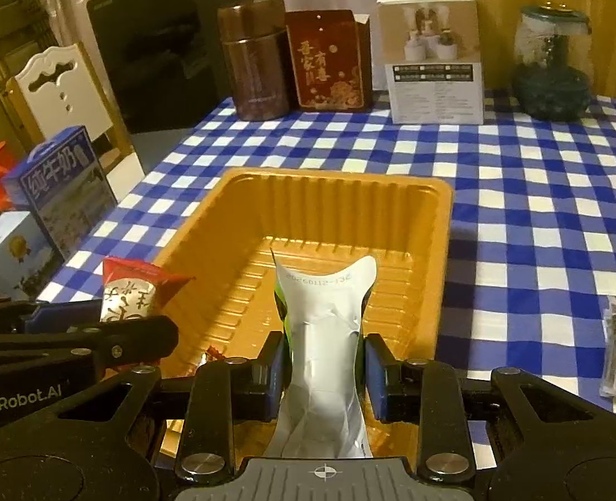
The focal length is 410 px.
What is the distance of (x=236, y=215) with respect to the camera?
1.291 ft

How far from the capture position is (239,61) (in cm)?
60.1

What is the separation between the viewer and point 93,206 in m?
0.925

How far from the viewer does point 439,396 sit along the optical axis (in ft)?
0.259

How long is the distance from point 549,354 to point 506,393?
23.1 cm

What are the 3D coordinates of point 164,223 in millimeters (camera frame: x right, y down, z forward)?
(-169, -31, 472)

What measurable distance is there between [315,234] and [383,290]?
0.304 feet

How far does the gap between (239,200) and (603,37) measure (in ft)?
2.056

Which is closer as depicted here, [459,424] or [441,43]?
[459,424]

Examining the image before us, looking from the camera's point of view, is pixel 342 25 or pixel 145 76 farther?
pixel 145 76

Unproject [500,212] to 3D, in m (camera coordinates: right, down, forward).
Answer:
(0.194, -0.038, 0.389)

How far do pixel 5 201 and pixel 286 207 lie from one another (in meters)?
0.858

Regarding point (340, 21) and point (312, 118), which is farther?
point (312, 118)

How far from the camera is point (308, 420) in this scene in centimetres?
12.4

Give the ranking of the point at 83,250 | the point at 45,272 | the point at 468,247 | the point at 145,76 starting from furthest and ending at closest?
1. the point at 145,76
2. the point at 45,272
3. the point at 83,250
4. the point at 468,247

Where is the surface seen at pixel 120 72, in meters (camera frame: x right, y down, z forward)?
(-0.466, -0.434, 0.887)

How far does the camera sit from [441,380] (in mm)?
86

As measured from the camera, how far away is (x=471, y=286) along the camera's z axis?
0.326 meters

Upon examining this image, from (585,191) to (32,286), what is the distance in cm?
99.0

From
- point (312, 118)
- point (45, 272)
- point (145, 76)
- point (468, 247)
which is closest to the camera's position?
point (468, 247)

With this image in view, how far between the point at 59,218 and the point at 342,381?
0.912 meters

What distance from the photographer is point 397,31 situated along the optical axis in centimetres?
48.7

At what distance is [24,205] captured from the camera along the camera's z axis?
75.9 cm
